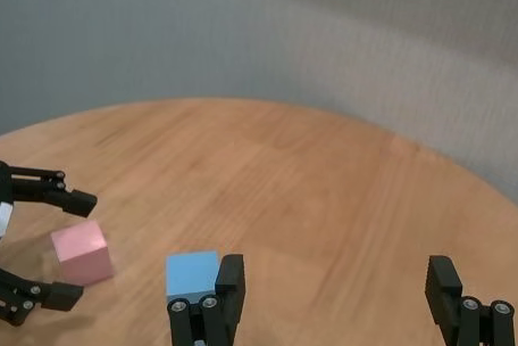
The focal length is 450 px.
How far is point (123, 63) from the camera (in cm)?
84.3
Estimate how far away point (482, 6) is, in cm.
42.9
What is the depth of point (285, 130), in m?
0.520
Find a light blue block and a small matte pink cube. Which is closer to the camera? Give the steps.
Light blue block: at (191, 272), depth ≈ 25.7 cm
Small matte pink cube: at (81, 246), depth ≈ 30.1 cm
Compare the depths: 25.7 < 30.1
Closer to the camera: light blue block
